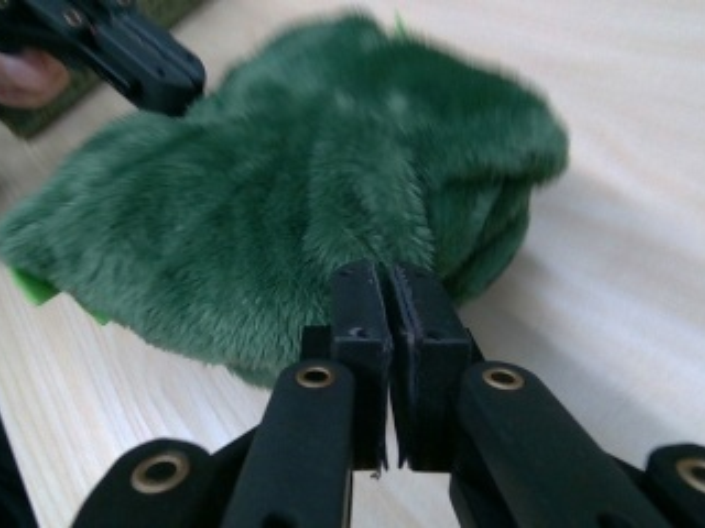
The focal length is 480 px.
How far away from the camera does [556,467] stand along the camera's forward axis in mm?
52

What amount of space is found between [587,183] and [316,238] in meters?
0.14

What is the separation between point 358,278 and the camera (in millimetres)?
89

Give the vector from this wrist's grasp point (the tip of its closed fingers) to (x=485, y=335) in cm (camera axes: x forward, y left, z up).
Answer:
(5.6, -4.2, -1.8)

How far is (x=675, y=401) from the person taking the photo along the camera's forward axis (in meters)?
0.14

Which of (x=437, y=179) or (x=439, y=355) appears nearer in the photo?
(x=439, y=355)

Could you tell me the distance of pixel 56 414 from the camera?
205 mm

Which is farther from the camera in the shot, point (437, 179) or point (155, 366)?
point (155, 366)

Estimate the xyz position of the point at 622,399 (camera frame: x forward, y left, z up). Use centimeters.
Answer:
(14.7, -8.1, -4.1)

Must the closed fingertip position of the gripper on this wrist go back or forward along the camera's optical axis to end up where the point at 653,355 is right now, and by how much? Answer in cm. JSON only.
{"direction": "forward", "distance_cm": 3.7}

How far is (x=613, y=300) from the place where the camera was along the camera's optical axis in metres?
0.16

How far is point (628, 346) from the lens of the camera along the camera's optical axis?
6.04 inches

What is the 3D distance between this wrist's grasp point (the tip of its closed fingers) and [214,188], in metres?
0.05

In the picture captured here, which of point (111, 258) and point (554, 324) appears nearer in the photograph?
point (111, 258)

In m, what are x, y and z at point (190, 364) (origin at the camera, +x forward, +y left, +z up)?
(0.197, 0.068, -0.042)

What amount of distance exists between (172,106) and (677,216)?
186mm

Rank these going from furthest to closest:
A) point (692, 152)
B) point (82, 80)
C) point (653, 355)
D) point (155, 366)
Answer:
point (82, 80) → point (155, 366) → point (692, 152) → point (653, 355)

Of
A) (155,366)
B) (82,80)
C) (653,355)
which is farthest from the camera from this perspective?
(82,80)

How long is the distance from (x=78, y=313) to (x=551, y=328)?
0.709ft

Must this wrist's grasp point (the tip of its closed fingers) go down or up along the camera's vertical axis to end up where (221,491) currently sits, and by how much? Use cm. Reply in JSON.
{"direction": "down", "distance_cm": 2.0}

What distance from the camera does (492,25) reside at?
0.25 meters

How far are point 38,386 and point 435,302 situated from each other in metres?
0.22

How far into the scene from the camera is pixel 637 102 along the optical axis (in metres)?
0.20

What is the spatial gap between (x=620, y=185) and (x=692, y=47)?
3.08 inches

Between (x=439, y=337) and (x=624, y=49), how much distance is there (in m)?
0.21

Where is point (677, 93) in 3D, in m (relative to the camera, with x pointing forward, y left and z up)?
(0.196, -0.130, 0.068)

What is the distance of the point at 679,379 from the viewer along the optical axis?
0.14 m
